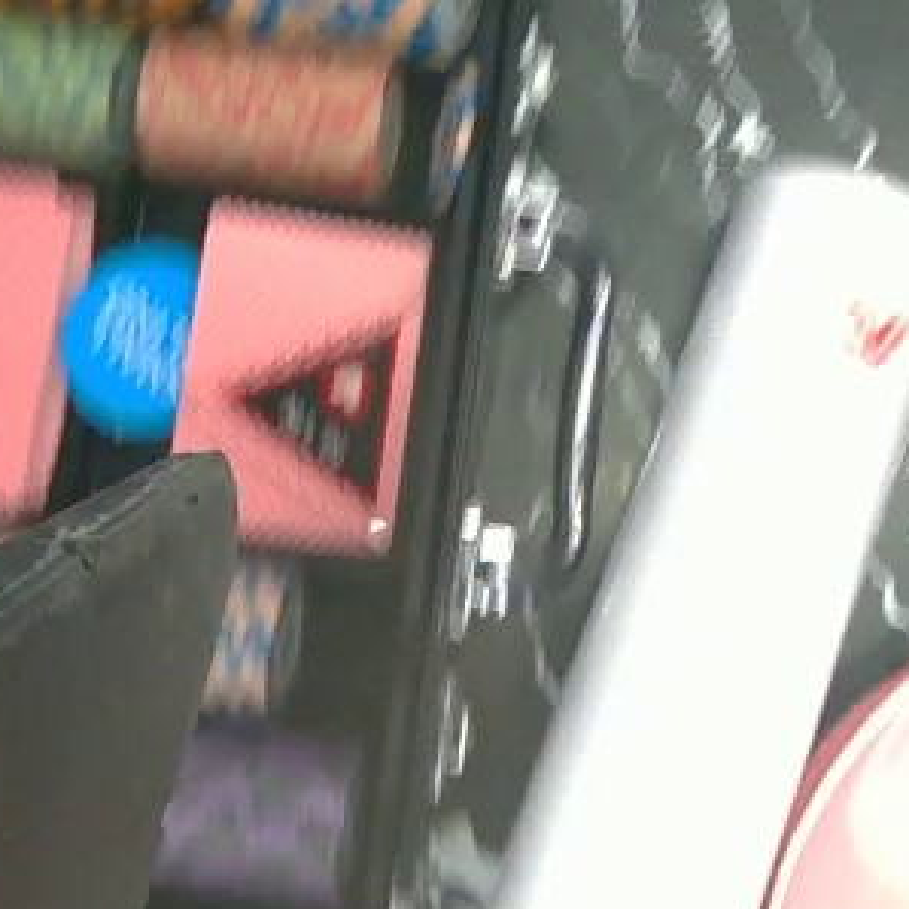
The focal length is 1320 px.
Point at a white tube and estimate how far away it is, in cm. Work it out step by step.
Pixel: (737, 573)
Endpoints: (602, 588), (831, 669)
Apparent size = sqrt((831 - 602)^2 + (669 - 588)^2) = 243 px
Physical size: about 6.1 cm
Distance from the camera = focal length * physical size / apparent size = 1320 * 6.1 / 243 = 33.1 cm
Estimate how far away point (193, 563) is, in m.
0.136
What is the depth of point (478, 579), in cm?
35.1
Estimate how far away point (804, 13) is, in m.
0.418
